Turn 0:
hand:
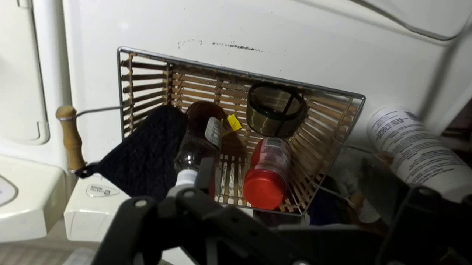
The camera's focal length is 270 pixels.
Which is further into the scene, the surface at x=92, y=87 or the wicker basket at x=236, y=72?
surface at x=92, y=87
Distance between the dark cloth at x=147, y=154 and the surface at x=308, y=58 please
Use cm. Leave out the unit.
30.0
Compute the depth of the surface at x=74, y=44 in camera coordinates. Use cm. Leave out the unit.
42.8
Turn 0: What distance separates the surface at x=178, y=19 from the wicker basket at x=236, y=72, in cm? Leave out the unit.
12.9
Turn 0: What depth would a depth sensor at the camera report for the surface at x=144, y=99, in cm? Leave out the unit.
40.4
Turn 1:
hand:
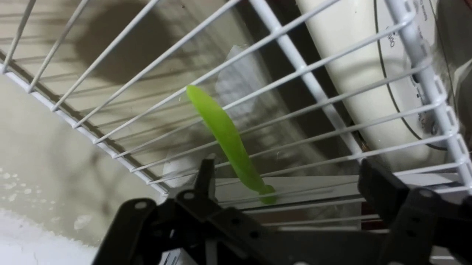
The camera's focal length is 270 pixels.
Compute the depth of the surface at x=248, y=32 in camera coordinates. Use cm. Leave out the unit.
64.4
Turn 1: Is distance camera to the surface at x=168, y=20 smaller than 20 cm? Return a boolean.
False
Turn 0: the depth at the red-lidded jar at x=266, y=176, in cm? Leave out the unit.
40.4
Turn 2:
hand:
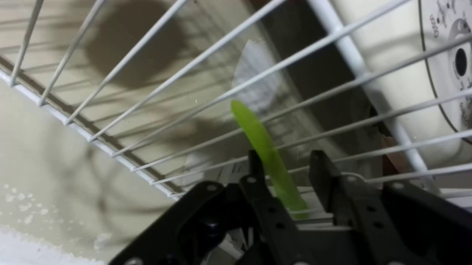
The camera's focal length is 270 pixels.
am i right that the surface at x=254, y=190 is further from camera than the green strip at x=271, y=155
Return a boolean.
False
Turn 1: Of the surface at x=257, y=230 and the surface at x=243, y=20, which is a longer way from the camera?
surface at x=243, y=20
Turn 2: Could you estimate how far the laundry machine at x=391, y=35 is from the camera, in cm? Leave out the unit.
25.8
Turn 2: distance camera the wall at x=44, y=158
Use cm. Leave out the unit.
25.6
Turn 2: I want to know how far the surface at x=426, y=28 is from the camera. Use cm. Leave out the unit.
26.2
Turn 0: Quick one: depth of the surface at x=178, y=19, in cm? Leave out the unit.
40.6
